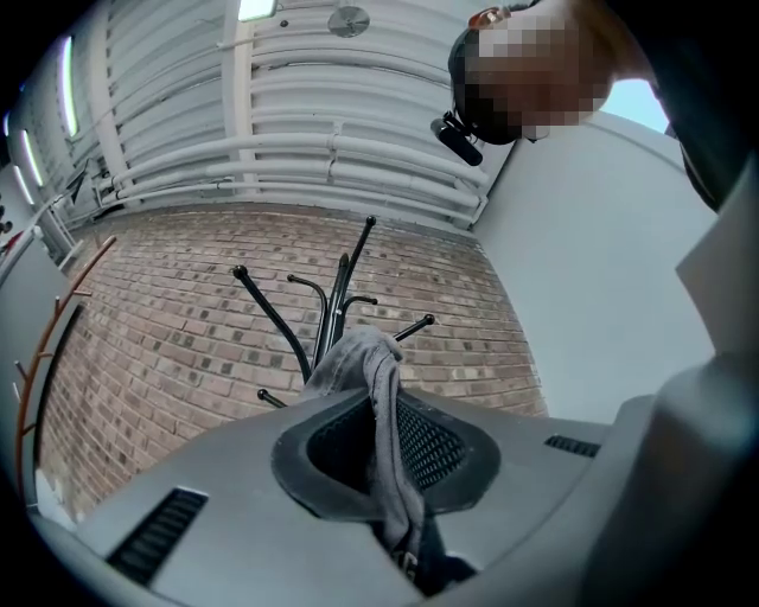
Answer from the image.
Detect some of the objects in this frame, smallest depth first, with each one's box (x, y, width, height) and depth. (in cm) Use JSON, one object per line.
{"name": "black metal coat rack", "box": [232, 216, 203, 192], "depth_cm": 35.3}
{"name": "white pipe", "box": [103, 160, 377, 47], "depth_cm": 91.9}
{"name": "white pipe", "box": [257, 174, 184, 32], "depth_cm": 104.2}

